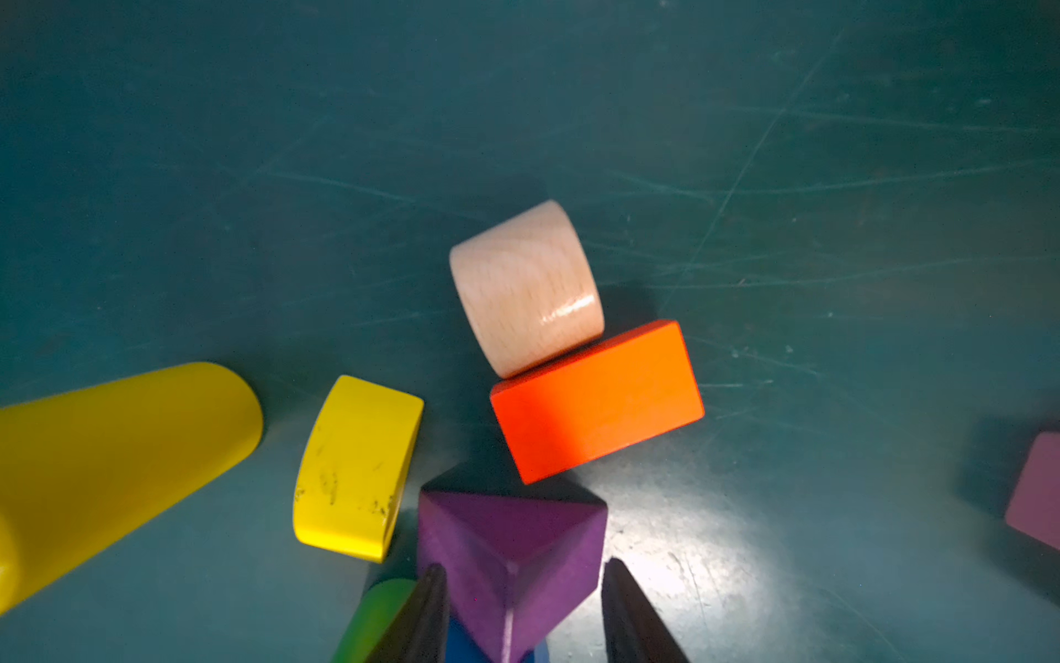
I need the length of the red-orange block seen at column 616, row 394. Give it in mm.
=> I'd say 50 mm.
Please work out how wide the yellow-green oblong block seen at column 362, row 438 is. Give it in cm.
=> Probably around 2.7 cm.
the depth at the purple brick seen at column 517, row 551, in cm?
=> Close to 9.1 cm.
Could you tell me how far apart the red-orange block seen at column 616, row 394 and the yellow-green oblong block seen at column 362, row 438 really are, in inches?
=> About 2.7 in.
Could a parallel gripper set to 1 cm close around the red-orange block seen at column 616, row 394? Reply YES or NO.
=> NO
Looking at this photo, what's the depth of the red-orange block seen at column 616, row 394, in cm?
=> Around 9.6 cm.
